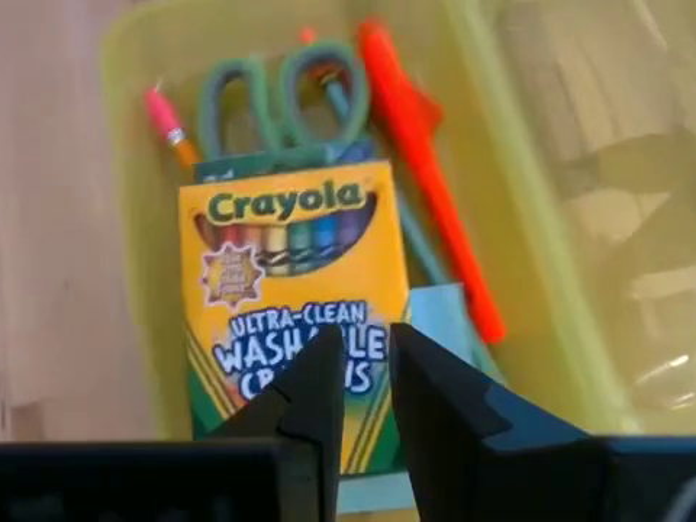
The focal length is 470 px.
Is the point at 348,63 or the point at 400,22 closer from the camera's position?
the point at 348,63

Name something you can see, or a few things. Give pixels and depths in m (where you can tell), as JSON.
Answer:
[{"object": "crayon box", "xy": [290, 297]}, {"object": "orange pen", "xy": [428, 174], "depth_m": 0.194}, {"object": "pencil", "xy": [170, 123], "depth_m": 0.195}, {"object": "scissors", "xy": [282, 94], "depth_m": 0.197}]

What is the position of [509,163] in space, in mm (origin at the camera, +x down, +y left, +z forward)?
(-42, -70, 209)

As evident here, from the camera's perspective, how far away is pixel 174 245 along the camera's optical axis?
0.199m

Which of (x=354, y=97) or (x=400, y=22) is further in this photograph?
(x=400, y=22)

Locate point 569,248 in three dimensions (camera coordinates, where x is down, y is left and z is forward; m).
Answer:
(-0.005, -0.092, 0.202)

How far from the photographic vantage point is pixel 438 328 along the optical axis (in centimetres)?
18.2

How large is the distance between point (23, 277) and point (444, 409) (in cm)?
19.9

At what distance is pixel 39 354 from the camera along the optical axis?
0.621ft

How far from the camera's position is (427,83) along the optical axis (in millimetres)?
216

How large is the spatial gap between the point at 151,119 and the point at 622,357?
0.217 m

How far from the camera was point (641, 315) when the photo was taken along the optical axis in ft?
0.646

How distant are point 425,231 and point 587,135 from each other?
0.086 m

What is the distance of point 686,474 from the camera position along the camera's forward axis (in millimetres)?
37

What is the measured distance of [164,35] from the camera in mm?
222

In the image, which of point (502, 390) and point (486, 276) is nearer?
point (502, 390)

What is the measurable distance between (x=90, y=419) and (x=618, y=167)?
24.6 centimetres

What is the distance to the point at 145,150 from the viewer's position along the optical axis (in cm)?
20.8
